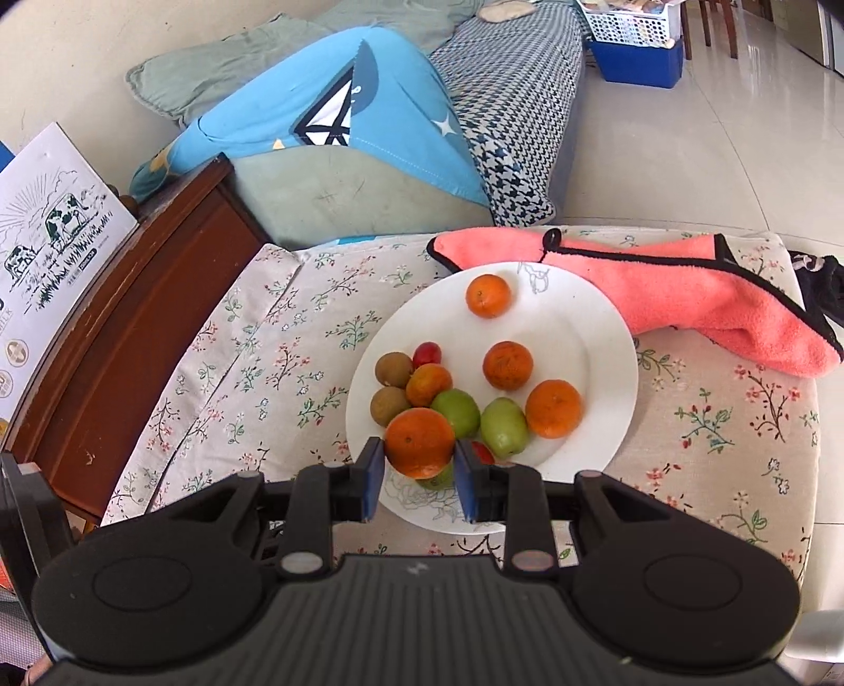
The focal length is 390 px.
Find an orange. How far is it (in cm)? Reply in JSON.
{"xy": [420, 437], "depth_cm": 13.7}
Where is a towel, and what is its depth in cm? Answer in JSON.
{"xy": [681, 284], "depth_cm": 19.8}
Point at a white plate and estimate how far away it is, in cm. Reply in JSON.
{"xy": [575, 336], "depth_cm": 24.5}
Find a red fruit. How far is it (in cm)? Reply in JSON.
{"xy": [429, 353], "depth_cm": 27.6}
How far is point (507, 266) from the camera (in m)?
0.298
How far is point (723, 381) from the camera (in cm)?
19.5
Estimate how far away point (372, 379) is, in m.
0.299
